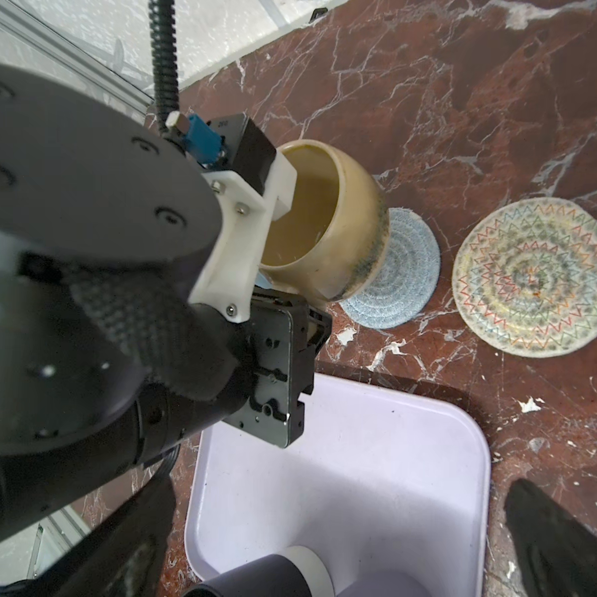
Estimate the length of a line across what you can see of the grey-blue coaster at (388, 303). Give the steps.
Physical span ≈ 9.8 cm
Edges: (370, 327), (426, 223)
Span in the image = √((426 − 370)² + (327 − 223)²) = 118 px
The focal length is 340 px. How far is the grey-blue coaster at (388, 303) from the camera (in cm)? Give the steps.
Depth = focal length × physical span ÷ span in the image = 340 × 9.8 ÷ 118 = 28.2 cm
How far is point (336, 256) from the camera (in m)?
0.204
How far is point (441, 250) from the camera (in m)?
0.284
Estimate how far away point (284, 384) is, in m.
0.157
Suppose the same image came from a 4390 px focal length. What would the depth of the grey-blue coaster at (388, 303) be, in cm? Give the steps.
Depth = focal length × physical span ÷ span in the image = 4390 × 9.8 ÷ 118 = 364.6 cm
